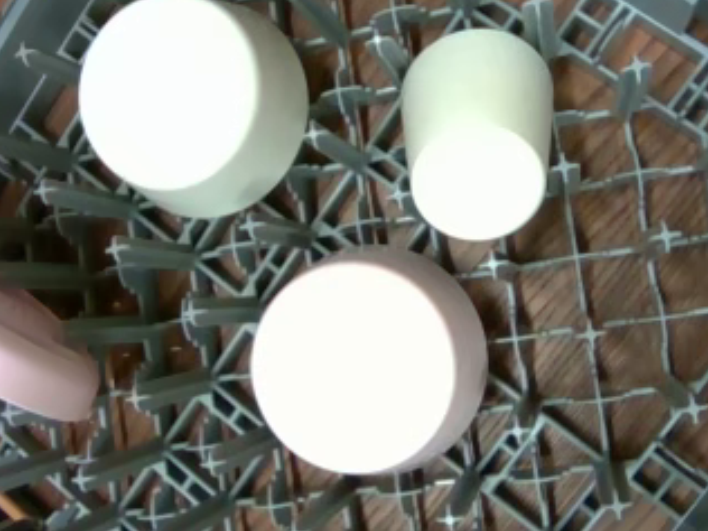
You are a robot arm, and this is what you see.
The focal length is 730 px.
How wide do my fingers need to spread to hold the small white cup at (193,97)? 11.3cm.
